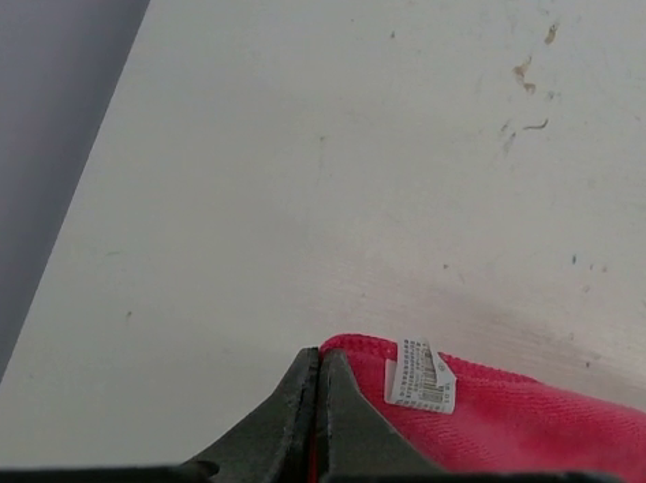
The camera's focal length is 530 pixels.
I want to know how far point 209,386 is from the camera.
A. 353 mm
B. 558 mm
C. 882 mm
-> A
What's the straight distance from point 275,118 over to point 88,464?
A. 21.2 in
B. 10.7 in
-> B
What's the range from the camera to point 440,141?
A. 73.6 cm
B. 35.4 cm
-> B
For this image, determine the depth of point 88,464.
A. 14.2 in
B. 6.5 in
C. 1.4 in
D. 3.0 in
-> A
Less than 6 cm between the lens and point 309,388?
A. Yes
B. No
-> B
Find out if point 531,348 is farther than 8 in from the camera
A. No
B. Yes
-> B
